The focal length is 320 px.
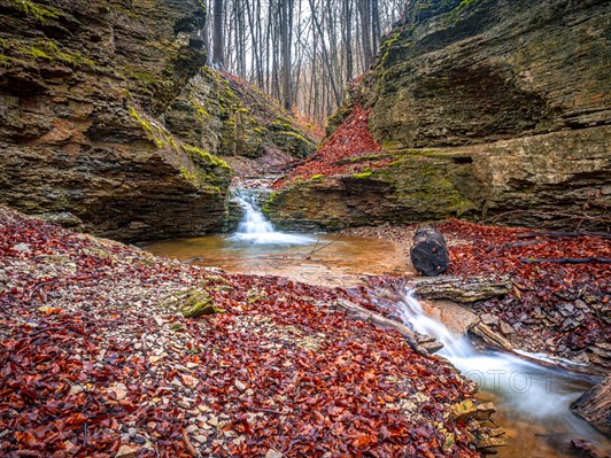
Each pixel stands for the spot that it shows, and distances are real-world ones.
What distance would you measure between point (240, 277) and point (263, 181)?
12075 mm

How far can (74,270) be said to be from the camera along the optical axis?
4.78m

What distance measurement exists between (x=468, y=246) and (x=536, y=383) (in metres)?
4.80

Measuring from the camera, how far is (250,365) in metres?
3.54

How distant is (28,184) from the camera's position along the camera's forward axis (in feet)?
25.4

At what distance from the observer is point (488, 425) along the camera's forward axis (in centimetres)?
392

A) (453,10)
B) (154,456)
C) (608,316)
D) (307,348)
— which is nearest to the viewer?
(154,456)

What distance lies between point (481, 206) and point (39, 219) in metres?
13.2

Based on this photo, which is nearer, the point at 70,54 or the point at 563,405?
the point at 563,405

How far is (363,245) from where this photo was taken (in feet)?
36.4

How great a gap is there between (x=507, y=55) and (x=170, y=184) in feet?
40.2

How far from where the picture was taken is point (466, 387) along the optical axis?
4251 millimetres

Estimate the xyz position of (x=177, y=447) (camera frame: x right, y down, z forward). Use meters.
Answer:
(-0.97, 1.64, 2.41)

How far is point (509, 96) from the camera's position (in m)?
11.7

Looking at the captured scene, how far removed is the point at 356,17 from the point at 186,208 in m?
28.3

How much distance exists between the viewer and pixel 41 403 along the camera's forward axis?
2.34 m

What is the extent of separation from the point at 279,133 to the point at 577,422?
24.5m

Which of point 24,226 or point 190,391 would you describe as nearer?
point 190,391

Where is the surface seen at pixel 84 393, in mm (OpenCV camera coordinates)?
(-1764, 1309, 2537)

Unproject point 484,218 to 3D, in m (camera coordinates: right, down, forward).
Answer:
(6.40, -0.37, 11.67)

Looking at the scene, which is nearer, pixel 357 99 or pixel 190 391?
pixel 190 391

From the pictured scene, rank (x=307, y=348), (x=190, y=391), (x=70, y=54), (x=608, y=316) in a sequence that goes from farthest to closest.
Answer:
(x=70, y=54) > (x=608, y=316) > (x=307, y=348) > (x=190, y=391)

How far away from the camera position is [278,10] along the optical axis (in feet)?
96.0
